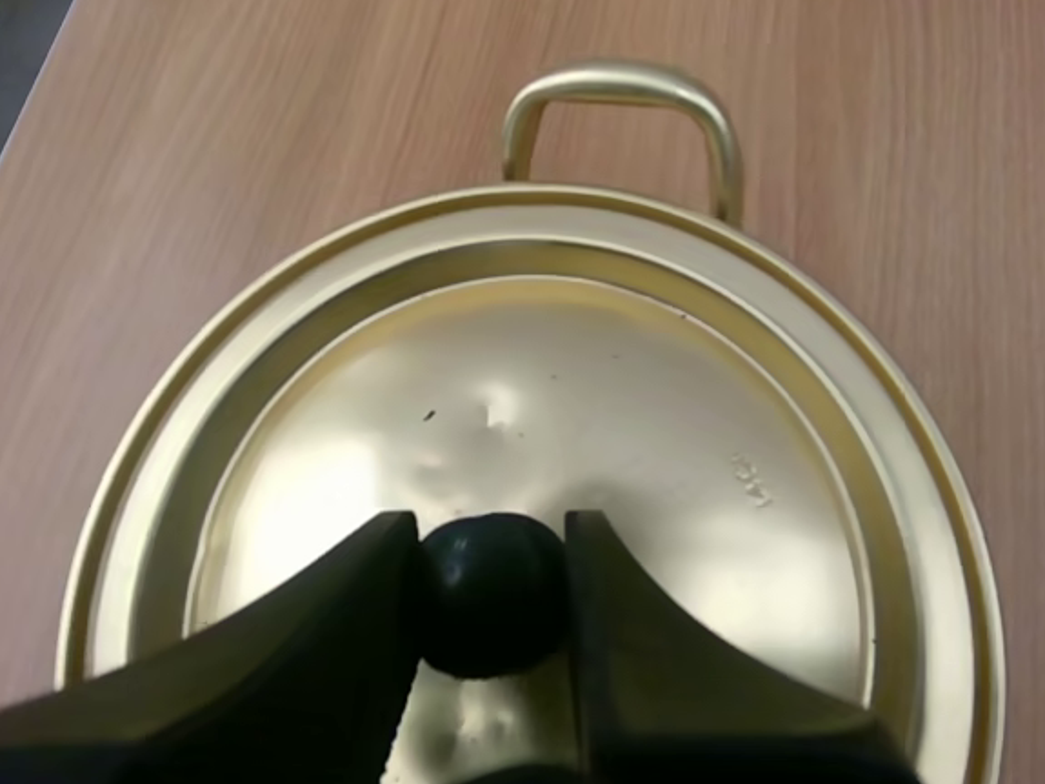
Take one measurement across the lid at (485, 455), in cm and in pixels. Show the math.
Real span ≈ 15.8 cm
Edges: (141, 411), (974, 518)
Span in the image = √((974 - 141)² + (518 - 411)²) = 840 px
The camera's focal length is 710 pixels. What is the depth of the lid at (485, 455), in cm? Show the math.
Depth = focal length · real span / span in the image = 710 · 15.8 / 840 = 13.4 cm
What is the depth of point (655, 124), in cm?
23.9
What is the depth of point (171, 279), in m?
0.249
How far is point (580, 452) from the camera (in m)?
0.137
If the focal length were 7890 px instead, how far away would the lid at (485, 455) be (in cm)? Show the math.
Depth = focal length · real span / span in the image = 7890 · 15.8 / 840 = 148.4 cm
